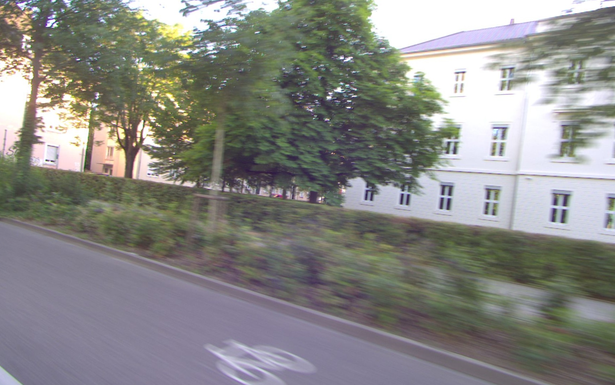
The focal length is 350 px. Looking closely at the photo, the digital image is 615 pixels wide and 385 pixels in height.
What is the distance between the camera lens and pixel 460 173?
24.8m

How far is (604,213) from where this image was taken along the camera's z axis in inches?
783

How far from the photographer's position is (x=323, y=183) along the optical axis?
1688 centimetres

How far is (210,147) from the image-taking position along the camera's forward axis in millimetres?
15688

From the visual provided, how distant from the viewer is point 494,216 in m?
23.6

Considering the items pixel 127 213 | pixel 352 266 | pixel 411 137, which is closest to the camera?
pixel 352 266

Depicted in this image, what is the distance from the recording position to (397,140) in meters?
16.0

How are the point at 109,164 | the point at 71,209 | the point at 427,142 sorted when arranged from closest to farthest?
the point at 71,209 < the point at 427,142 < the point at 109,164

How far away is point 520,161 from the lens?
22500 mm

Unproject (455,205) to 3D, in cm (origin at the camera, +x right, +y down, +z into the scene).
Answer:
(1060, 90, 2480)

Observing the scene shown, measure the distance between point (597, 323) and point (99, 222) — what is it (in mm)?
10039

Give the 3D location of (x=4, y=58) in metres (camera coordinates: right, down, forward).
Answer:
(-10.39, -4.41, 12.25)

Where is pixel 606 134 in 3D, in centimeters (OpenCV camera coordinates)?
(475, -89, 553)

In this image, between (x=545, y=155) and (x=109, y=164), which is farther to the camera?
(x=109, y=164)

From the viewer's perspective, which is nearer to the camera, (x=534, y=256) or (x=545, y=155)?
(x=534, y=256)

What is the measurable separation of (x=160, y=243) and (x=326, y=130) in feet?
32.5

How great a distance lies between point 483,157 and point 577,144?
20.2 metres

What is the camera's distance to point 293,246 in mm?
6422

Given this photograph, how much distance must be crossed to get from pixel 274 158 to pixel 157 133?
10459 millimetres

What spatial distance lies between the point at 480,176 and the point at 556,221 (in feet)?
16.9

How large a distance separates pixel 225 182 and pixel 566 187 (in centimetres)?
2375

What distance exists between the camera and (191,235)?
23.5ft

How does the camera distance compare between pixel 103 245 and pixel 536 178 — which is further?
pixel 536 178
